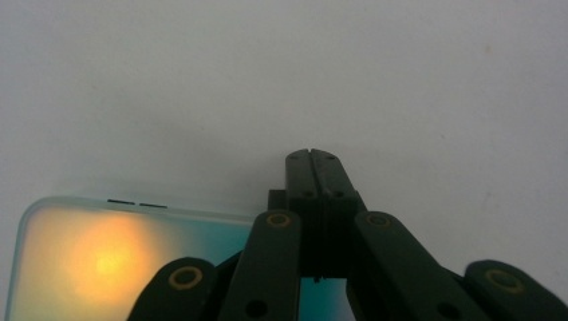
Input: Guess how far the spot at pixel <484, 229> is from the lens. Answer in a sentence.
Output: The camera is 10.5 centimeters from the spot at pixel <484, 229>.
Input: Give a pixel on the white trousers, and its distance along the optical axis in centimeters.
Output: I can't see the white trousers here.
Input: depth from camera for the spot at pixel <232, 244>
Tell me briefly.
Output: About 11.1 centimeters.
